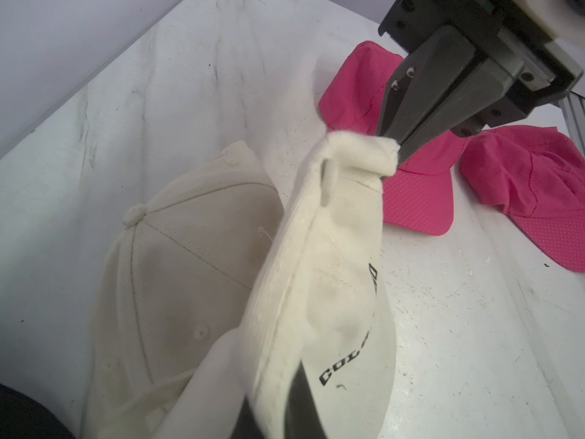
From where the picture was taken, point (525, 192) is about 35.6 centimetres away.
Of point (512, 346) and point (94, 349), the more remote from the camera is point (512, 346).
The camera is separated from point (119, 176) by 25.6 centimetres.
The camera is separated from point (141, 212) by 14.6 centimetres.
